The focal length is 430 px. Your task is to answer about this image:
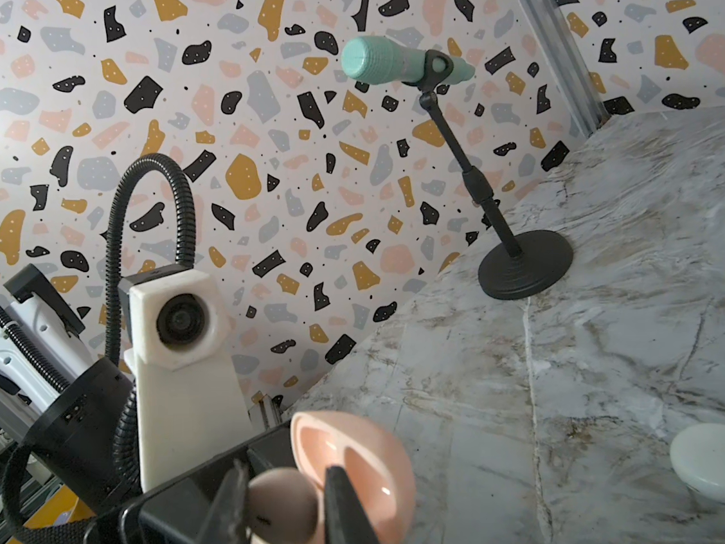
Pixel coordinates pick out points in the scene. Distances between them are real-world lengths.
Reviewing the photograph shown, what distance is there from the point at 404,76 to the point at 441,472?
38.9 centimetres

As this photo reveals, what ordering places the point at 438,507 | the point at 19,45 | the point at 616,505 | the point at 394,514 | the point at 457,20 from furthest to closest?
the point at 457,20
the point at 19,45
the point at 438,507
the point at 616,505
the point at 394,514

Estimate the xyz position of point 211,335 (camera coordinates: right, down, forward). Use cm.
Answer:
(-6.1, 2.4, 16.7)

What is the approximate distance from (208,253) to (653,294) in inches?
22.05

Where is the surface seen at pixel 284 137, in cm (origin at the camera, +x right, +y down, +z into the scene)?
(-12.9, -20.2, 66.9)

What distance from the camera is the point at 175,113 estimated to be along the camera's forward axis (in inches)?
23.78

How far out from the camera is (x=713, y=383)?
39.5 cm

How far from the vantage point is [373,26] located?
0.68 metres

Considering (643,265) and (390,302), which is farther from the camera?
(390,302)

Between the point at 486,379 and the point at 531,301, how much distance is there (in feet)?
0.38

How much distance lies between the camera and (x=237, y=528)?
0.245 ft

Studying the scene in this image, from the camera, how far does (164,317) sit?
15.7 cm

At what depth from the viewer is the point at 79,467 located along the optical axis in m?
0.21

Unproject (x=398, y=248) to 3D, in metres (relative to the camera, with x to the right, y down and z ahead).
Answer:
(0.054, -0.040, 0.773)

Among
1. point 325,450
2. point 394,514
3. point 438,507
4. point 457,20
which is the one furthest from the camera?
point 457,20

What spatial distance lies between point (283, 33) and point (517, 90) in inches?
16.32

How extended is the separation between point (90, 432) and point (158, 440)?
3.14 inches

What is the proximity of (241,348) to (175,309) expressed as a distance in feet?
1.90

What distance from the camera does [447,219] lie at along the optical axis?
79.5 centimetres

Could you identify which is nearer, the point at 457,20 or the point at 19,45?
the point at 19,45

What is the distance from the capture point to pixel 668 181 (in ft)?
1.95

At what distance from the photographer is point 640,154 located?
66.7 centimetres

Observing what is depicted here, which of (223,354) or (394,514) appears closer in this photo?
(394,514)
